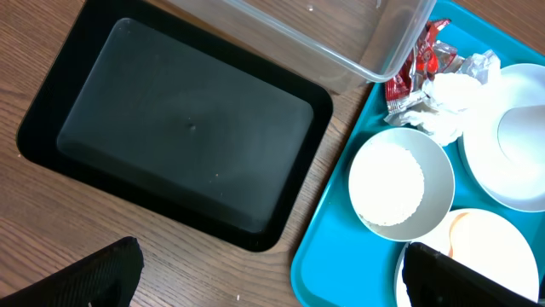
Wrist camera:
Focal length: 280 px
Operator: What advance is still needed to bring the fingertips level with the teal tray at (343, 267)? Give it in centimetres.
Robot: 16.5cm
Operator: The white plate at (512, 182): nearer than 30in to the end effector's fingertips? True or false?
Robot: true
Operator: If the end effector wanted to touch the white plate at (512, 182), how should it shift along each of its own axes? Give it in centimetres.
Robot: right by 31.2cm, down by 11.7cm, forward by 23.6cm
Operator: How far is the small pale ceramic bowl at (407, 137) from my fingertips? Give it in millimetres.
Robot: 269mm
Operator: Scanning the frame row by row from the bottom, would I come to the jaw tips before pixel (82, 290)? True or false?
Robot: false
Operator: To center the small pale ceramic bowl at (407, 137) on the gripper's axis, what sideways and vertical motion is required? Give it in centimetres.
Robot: right by 15.1cm, down by 4.7cm
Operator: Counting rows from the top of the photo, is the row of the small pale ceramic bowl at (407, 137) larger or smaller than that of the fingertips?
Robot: smaller
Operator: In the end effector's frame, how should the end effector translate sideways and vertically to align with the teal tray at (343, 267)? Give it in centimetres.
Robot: right by 8.4cm, down by 19.3cm
